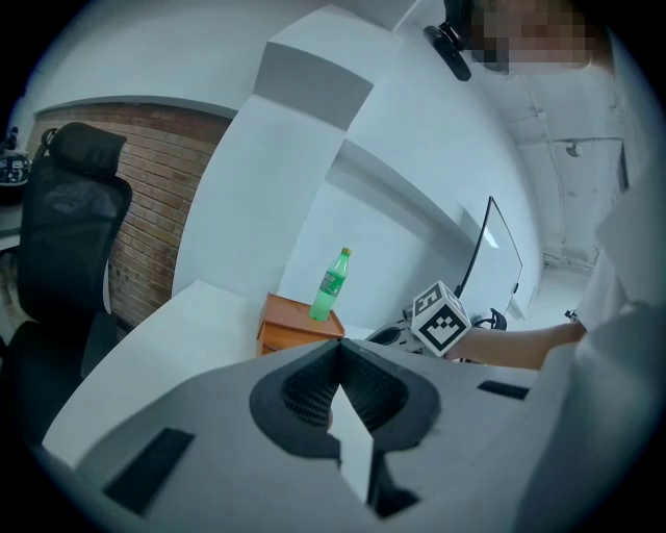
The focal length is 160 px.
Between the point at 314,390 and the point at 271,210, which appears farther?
the point at 271,210

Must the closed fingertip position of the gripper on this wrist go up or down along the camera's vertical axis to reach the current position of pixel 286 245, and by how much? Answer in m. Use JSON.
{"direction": "up", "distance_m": 0.118}

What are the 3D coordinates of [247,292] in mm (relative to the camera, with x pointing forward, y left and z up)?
(531, 323, -105)

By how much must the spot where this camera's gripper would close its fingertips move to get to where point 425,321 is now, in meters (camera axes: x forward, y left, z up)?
(0.075, -0.112, -0.023)

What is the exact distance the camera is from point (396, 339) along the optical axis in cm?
23.9

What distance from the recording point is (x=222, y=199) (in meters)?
0.447

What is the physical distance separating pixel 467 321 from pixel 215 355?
453 millimetres

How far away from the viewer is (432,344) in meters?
0.182

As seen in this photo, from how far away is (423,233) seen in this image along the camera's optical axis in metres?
0.905

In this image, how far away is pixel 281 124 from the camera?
0.435 m

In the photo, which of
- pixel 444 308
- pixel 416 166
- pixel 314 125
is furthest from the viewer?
pixel 416 166

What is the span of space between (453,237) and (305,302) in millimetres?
1102

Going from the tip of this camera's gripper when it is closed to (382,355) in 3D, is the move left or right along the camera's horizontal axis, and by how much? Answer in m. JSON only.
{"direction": "right", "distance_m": 0.018}

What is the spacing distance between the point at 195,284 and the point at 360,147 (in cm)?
80.5

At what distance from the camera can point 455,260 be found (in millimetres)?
1043

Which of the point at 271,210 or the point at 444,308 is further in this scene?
the point at 271,210

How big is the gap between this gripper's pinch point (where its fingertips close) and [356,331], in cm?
60.5

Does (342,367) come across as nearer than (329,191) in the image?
Yes

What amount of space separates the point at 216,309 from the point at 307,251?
45.8 cm

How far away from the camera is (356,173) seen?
716mm

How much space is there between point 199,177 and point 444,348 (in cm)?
100.7

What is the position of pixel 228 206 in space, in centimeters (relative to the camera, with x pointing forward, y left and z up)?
(45.8, 36.1, 19.4)

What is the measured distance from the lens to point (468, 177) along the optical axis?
75.7 centimetres

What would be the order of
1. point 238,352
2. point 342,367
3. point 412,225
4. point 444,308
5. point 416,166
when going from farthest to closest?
point 412,225 > point 416,166 > point 238,352 > point 444,308 > point 342,367

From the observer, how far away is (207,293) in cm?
42.7

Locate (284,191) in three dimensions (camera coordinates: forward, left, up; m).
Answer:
(0.496, 0.171, 0.248)

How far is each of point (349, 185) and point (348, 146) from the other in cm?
18.9
